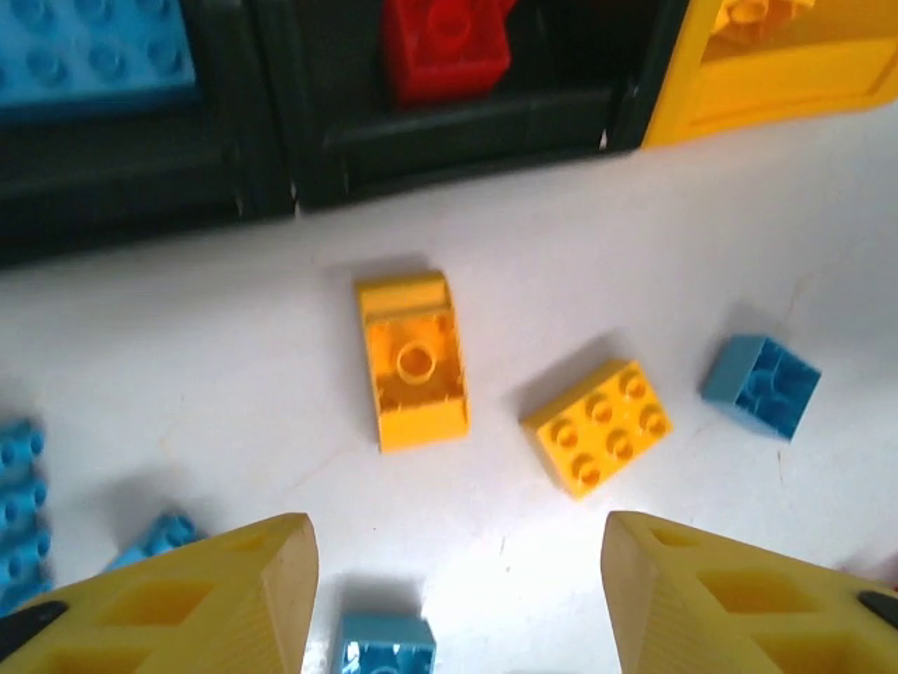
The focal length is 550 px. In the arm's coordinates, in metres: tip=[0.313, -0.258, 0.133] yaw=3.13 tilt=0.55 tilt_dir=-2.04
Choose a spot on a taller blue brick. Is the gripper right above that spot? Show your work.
Taller blue brick: at (76, 56)
Where the gripper would land: (384, 450)
Error right in the image ≈ -0.091 m
Error up in the image ≈ 0.122 m
Image right, in the arm's axes = (cos(yaw), sin(yaw)) = (cos(3.13), sin(3.13)) = (-1.000, 0.012)
Image up, in the arm's axes = (-sin(yaw), cos(yaw)) = (-0.012, -1.000)
Move = error right * image right + error up * image up = -0.091 * (-1.000, 0.012) + 0.122 * (-0.012, -1.000) = (0.090, -0.123) m
Goal = tip + move = (0.313, -0.258) + (0.090, -0.123) = (0.403, -0.381) m
Distance to move = sqrt(0.090^2 + (-0.123)^2) = 0.152 m
Lined up (within 0.02 m)? 0.152 >= 0.02, so no
